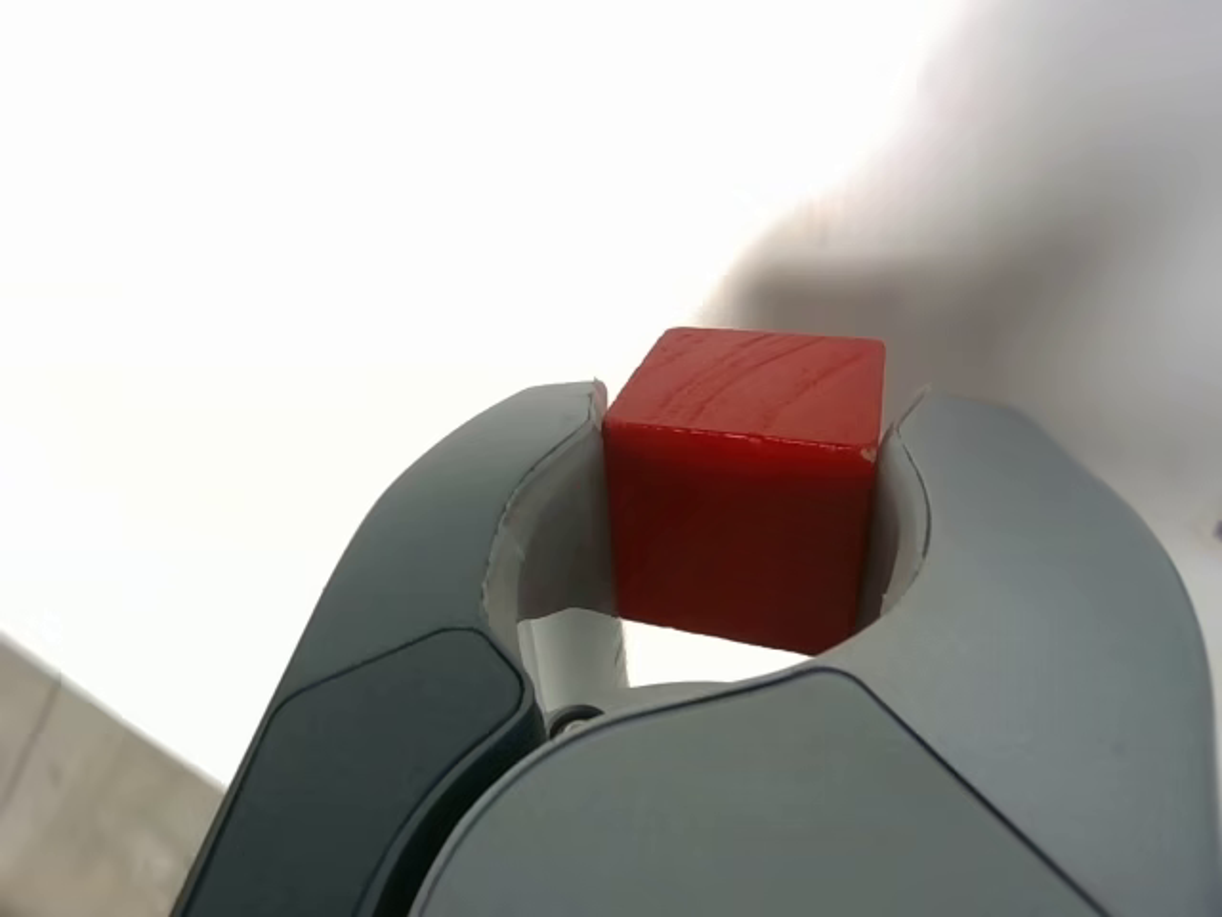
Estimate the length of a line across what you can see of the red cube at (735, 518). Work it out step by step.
True size ≈ 5.2 cm
Endpoints: (728, 638), (748, 331)
Size in the image = √((748 - 728)² + (638 - 331)²) = 308 px
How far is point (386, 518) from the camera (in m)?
0.090
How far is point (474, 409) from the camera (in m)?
0.247
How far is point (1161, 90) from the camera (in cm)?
15.3
